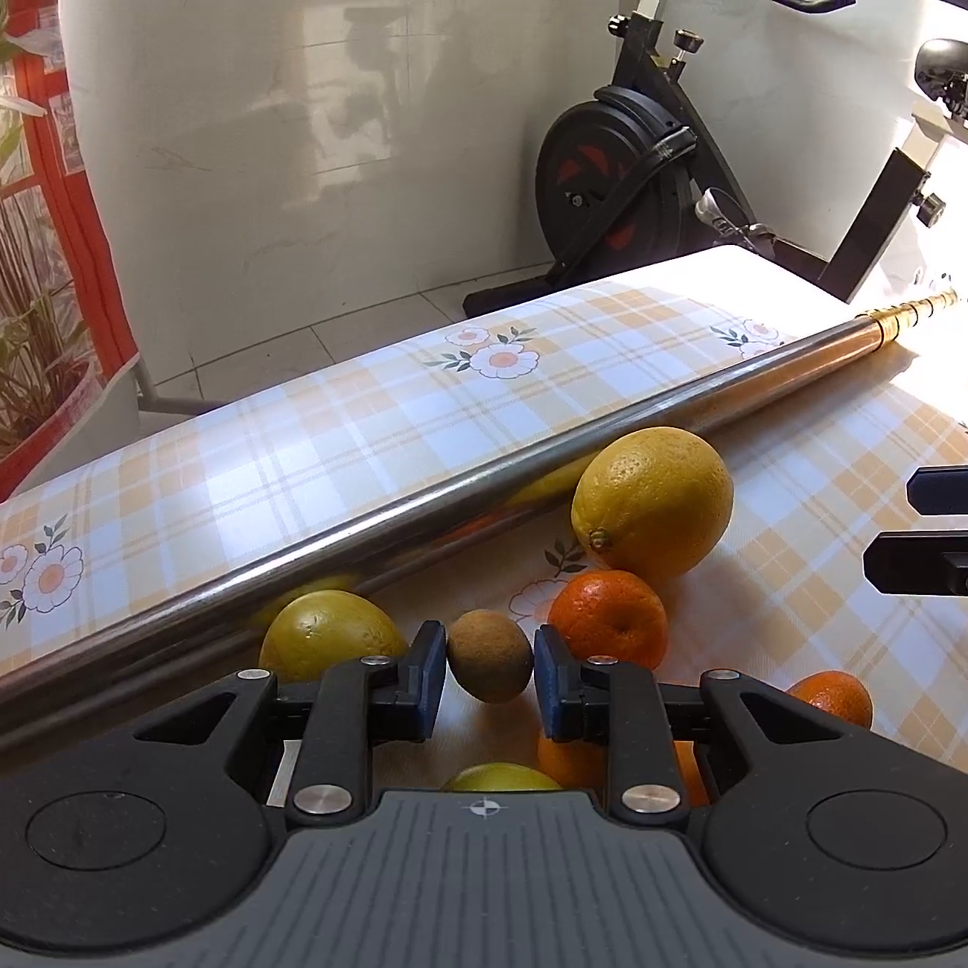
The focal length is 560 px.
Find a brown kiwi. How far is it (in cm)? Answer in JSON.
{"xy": [490, 656], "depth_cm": 13.9}
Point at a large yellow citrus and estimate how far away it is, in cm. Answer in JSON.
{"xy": [654, 514], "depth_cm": 17.7}
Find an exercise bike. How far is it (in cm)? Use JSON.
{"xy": [616, 172], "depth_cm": 96.9}
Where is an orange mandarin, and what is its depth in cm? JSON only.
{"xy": [609, 622], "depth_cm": 16.4}
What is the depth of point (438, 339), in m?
0.337
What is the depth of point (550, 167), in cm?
112.6
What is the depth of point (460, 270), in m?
1.390
